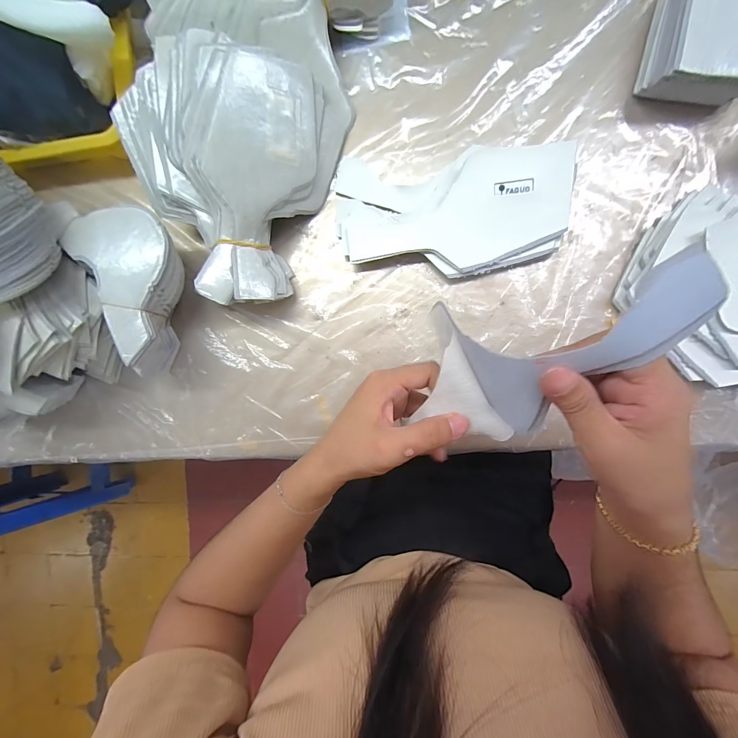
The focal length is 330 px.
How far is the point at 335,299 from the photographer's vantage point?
14.17 inches

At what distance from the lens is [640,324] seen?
0.511 ft

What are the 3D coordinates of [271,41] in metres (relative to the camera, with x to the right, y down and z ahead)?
(-0.089, -0.299, 0.302)

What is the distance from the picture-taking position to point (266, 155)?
0.30m

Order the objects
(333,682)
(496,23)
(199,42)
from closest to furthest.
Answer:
(333,682) → (199,42) → (496,23)

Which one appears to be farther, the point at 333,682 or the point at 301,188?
the point at 301,188

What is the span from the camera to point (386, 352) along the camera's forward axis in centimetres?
35.8

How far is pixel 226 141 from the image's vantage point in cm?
28.4

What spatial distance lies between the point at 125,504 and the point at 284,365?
4.002ft

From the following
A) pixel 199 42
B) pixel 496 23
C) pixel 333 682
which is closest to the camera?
pixel 333 682

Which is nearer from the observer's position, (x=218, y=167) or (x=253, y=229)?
(x=218, y=167)

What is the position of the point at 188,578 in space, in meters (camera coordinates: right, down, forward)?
(-0.161, 0.186, 0.294)

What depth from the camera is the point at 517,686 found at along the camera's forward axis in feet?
0.60

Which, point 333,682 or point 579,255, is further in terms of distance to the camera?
point 579,255

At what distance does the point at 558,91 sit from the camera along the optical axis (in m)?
0.32

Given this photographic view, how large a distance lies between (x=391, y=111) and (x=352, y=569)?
0.49 metres

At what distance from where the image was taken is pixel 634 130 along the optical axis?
0.31 meters

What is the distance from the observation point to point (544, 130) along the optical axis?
1.062ft

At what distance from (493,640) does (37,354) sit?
17.01 inches

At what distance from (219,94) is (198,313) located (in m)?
0.21

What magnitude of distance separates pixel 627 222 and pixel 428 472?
326 millimetres

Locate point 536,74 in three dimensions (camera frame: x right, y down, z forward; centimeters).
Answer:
(16.2, -28.6, 32.0)

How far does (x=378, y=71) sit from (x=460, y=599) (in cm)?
48.3
